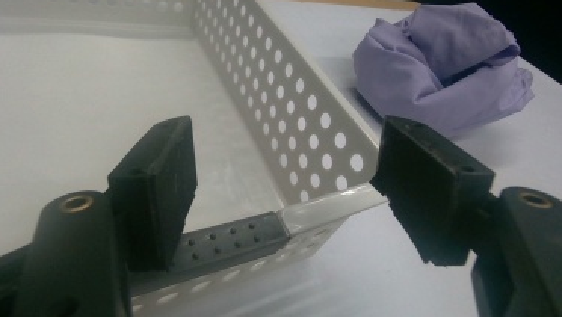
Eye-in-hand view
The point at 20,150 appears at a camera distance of 7 in.
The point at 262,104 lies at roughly 9 in from the camera.
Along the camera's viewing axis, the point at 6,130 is 8 in out.
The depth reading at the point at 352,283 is 8 in.
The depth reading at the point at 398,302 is 8 in.
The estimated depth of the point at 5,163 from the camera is 7 in.
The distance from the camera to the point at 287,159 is 8 in.
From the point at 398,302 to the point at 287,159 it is 4 in.
